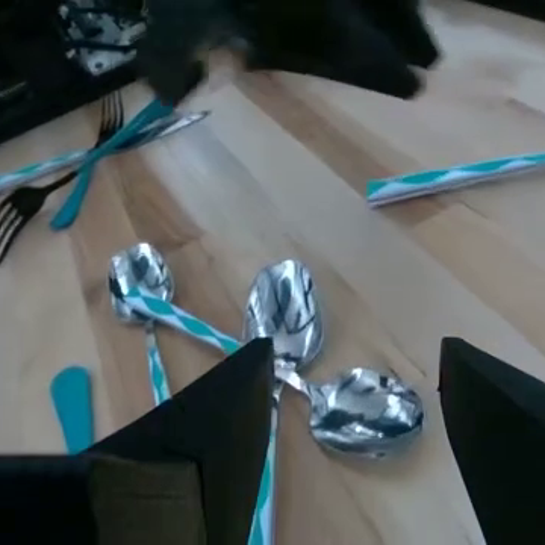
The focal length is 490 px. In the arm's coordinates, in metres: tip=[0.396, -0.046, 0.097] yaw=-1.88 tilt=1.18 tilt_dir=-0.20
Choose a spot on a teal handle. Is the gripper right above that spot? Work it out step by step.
Teal handle: at (71, 380)
Spot straight below the gripper: (417, 513)
Offset right in the image ≈ -0.164 m
Offset up in the image ≈ 0.077 m
Image right, in the arm's axes = (cos(yaw), sin(yaw)) = (cos(-1.88), sin(-1.88)) = (-0.304, -0.953)
Image up, in the arm's axes = (-sin(yaw), cos(yaw)) = (0.953, -0.304)
Move = offset right × image right + offset up × image up = -0.164 × (-0.304, -0.953) + 0.077 × (0.953, -0.304) = (0.123, 0.133) m
Target = tip + move = (0.396, -0.046) + (0.123, 0.133) = (0.519, 0.087) m
Length of the move = √(0.123² + 0.133²) = 0.181 m
Lined up (within 0.02 m)? 0.181 ≥ 0.02, so no
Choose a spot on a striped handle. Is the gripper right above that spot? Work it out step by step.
Striped handle: at (388, 189)
Spot straight below the gripper: (417, 513)
Offset right in the image ≈ 0.010 m (measured parallel to the ground, though from here the point appears left of the landing spot)
Offset up in the image ≈ 0.171 m
Image right, in the arm's axes = (cos(yaw), sin(yaw)) = (cos(-1.88), sin(-1.88)) = (-0.304, -0.953)
Image up, in the arm's axes = (-sin(yaw), cos(yaw)) = (0.953, -0.304)
Move = offset right × image right + offset up × image up = 0.010 × (-0.304, -0.953) + 0.171 × (0.953, -0.304) = (0.160, -0.062) m
Target = tip + move = (0.396, -0.046) + (0.160, -0.062) = (0.556, -0.108) m
Length of the move = √(0.160² + (-0.062)²) = 0.172 m
Lined up (within 0.02 m)? 0.172 ≥ 0.02, so no
